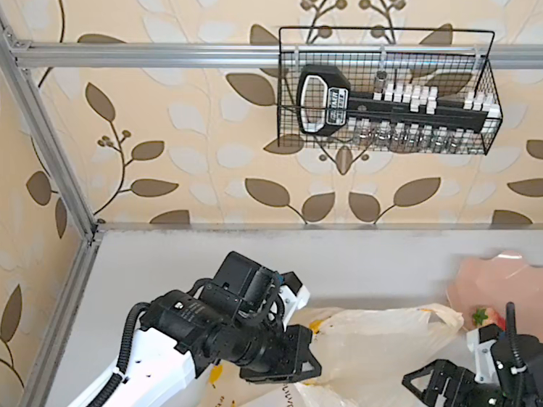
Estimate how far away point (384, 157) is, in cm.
112.2
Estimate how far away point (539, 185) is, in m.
1.170
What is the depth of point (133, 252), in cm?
120.9
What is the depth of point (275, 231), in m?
1.224
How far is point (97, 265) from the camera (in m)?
1.178
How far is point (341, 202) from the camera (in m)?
1.210
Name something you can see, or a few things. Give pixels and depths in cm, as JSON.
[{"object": "black white tool set", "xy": [372, 114], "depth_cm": 85.4}]
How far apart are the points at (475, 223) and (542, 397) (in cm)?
72.3
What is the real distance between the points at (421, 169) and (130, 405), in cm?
85.4
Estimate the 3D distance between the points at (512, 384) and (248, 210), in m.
0.767
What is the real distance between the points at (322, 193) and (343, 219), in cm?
8.9
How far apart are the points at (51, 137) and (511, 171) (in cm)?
94.8
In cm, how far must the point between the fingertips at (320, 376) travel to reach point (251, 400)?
11.0
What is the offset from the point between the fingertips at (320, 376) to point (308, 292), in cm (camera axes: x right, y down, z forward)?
-1.6, -11.8, -1.1
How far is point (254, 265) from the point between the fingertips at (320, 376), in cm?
22.5
